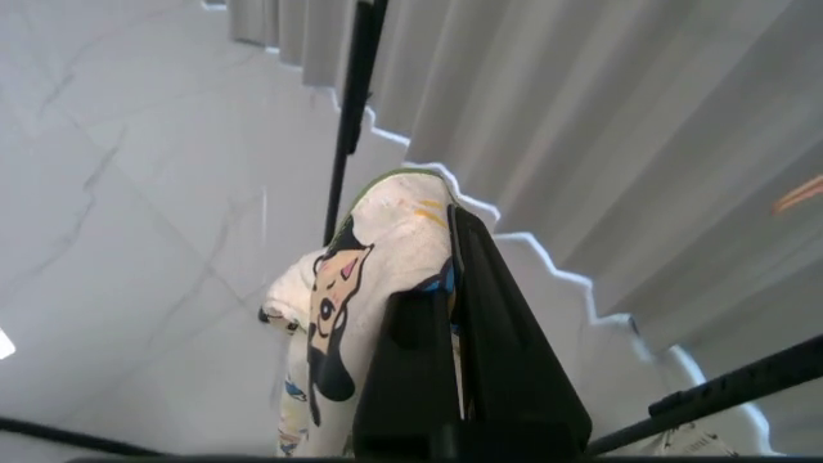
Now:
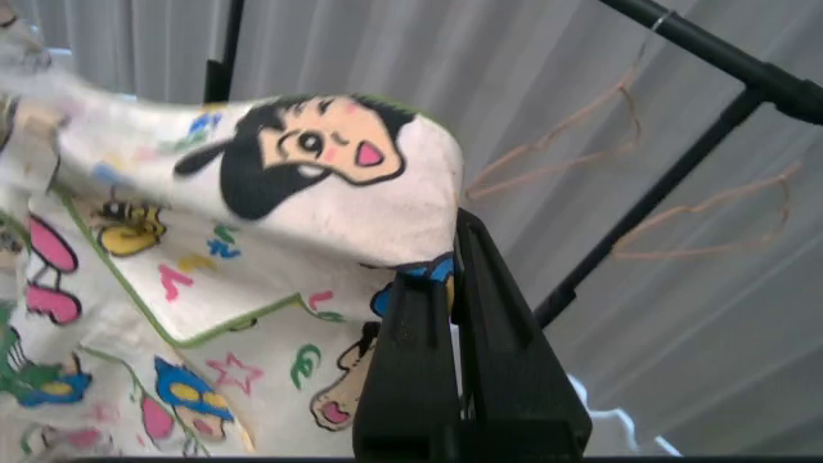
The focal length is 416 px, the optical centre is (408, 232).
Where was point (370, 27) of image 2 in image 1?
out of view
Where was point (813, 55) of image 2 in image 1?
out of view
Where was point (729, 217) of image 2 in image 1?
out of view
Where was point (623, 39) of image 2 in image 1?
out of view
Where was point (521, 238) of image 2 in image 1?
[712, 229]
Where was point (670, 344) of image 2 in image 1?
out of view
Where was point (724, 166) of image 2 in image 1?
out of view
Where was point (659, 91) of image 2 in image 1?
out of view
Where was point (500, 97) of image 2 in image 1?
[717, 40]
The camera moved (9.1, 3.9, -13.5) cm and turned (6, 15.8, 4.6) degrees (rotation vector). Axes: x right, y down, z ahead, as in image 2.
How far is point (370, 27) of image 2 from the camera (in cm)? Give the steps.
In image 1: out of view, so can't triangulate
Depth ~ 119.3 cm
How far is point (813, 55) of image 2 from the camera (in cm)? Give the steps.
In image 1: out of view, so can't triangulate
Depth ~ 81.8 cm
